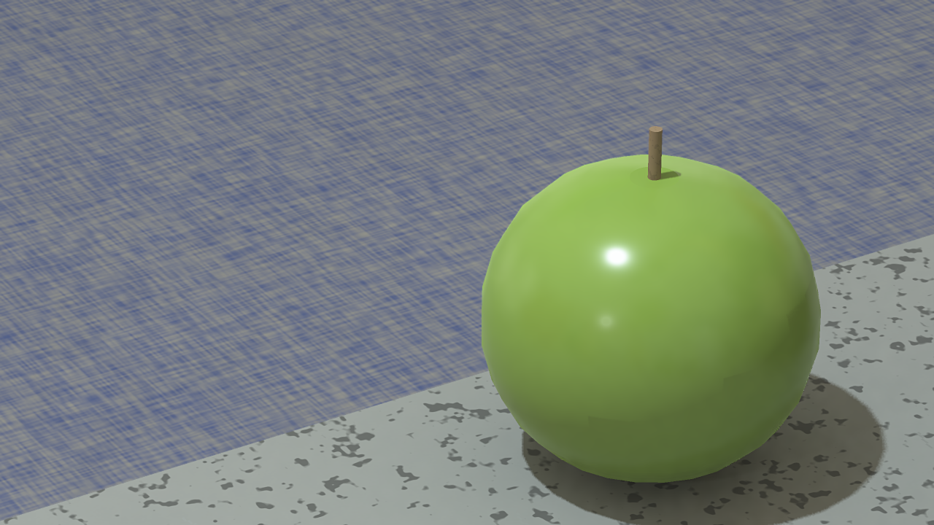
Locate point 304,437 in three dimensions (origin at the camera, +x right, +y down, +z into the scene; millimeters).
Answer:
(-32, 35, 741)

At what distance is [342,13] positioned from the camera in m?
2.707

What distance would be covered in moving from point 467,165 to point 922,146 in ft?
1.007

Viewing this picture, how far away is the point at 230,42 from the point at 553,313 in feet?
6.499

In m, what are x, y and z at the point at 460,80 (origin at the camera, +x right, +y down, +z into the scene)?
(-0.005, -0.126, 2.606)

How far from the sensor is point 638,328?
690 millimetres

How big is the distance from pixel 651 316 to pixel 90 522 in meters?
0.115

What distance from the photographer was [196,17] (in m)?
2.700

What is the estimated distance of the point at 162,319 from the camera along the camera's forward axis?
229.8 centimetres

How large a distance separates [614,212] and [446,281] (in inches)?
64.77

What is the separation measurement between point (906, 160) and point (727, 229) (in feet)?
5.957

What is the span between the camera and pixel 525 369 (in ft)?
2.305

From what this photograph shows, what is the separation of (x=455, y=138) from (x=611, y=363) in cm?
183.6

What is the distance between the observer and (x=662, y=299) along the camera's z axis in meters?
0.690

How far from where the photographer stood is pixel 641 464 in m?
0.705

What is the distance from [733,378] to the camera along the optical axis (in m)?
0.695

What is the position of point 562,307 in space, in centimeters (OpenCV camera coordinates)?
(1.8, 0.8, 69.5)

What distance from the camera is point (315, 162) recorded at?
2492mm
